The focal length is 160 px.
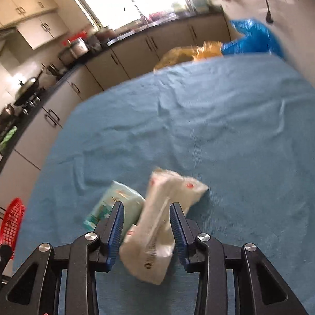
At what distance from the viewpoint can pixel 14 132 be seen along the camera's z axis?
725mm

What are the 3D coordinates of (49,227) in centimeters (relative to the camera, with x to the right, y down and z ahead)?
(-19.2, 12.4, 21.5)

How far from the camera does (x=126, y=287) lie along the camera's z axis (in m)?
0.126

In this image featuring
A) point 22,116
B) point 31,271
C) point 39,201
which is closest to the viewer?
point 31,271

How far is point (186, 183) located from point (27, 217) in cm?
35.4

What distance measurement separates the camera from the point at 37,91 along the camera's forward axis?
39.99 inches

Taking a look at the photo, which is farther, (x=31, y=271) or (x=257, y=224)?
(x=257, y=224)

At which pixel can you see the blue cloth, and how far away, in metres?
[239, 142], 0.187 metres

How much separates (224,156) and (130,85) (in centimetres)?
34.8

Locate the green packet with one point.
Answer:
(118, 201)

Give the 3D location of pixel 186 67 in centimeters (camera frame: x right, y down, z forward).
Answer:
(8.0, -23.9, 36.7)

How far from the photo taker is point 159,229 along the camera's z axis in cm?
11.6

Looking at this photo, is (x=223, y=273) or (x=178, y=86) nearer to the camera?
(x=223, y=273)

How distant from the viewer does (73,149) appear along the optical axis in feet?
1.074

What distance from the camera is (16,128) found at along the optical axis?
753 millimetres

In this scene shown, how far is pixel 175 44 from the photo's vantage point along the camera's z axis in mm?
1130

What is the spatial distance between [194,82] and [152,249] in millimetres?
320

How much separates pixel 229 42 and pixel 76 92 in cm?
144.4

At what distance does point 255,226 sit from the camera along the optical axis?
0.123 meters
